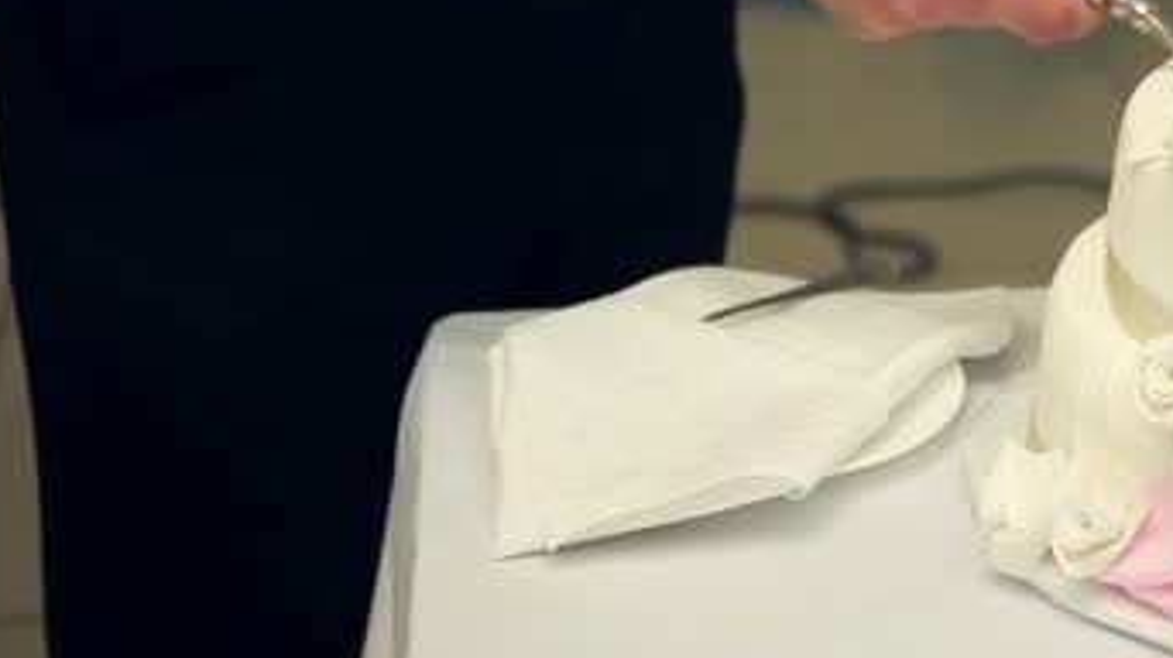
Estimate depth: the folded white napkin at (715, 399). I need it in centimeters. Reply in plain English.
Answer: The estimated depth of the folded white napkin at (715, 399) from the camera is 192 cm.
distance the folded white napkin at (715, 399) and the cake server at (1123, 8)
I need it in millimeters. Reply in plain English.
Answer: The folded white napkin at (715, 399) and the cake server at (1123, 8) sit about 238 mm from each other.
